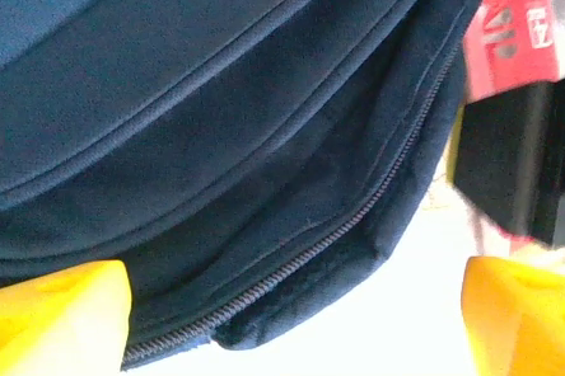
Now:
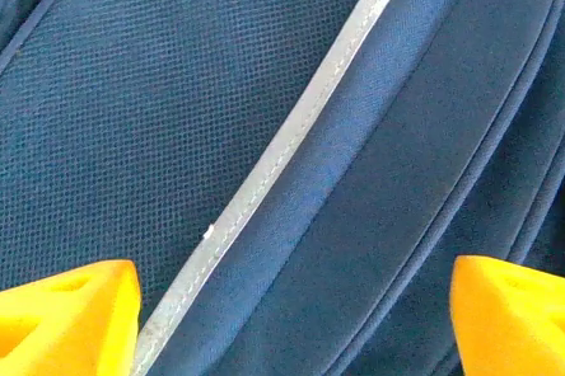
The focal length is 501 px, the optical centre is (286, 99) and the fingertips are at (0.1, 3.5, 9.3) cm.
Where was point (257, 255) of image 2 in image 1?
[28, 1]
